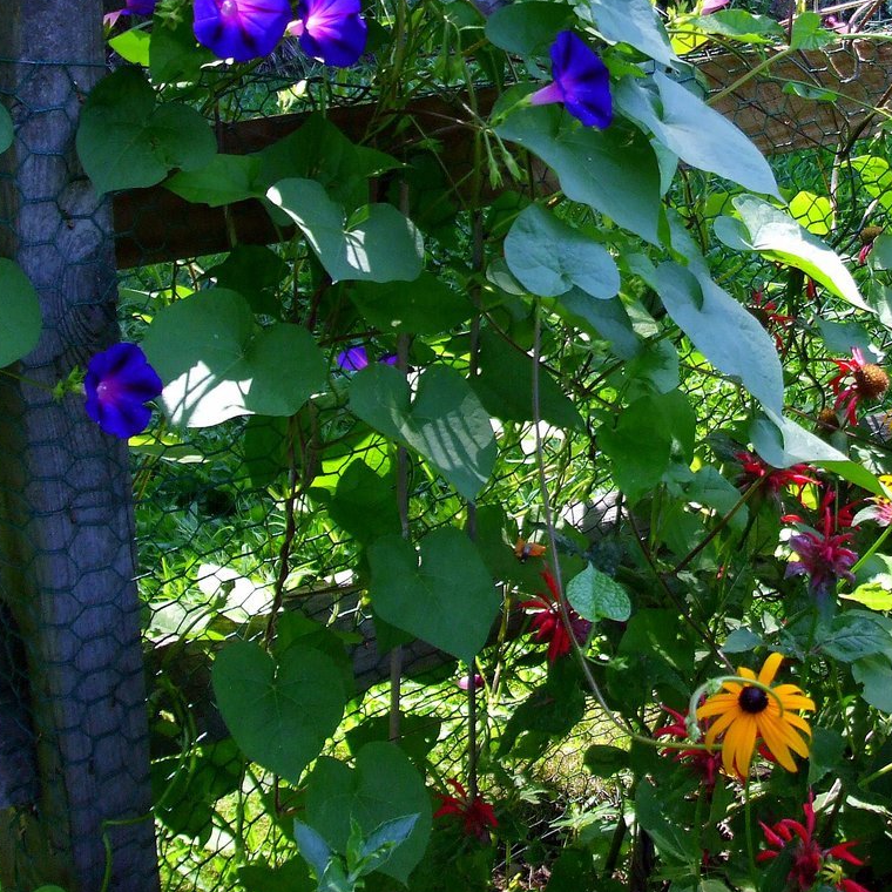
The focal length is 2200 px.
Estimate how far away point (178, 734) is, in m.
1.56
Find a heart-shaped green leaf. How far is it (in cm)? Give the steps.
Pixel: (230, 360)
Edge pixels: (143, 344), (325, 379)
Size in the image = √((325 - 143)² + (379 - 344)²) = 185 px
True size ≈ 11.2 cm
Depth = focal length × true size / size in the image = 2200 × 11.2 / 185 = 133.2 cm
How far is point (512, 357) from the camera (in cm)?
148.3
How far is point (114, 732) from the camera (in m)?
1.50
